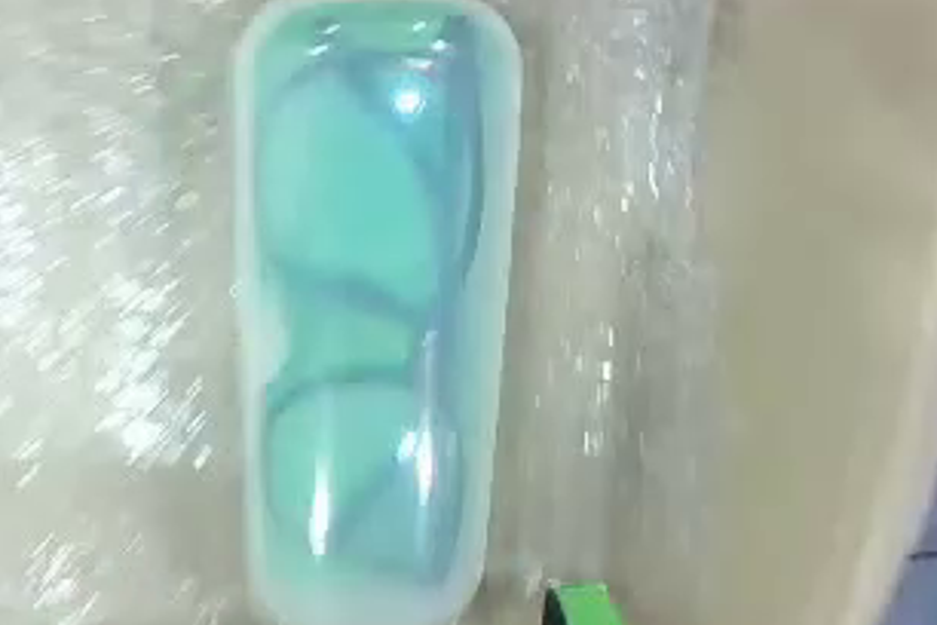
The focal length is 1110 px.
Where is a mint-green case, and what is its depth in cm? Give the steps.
Position in the image: (372, 310)
Edge pixels: (237, 317), (506, 317)
Size in the image = 506 − 237 = 269 px
Physical size ≈ 5.9 cm
Distance from the camera = focal length × physical size / size in the image = 1110 × 5.9 / 269 = 24.3 cm
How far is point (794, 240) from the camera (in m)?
0.21
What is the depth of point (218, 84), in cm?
23.8
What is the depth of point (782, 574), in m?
0.22
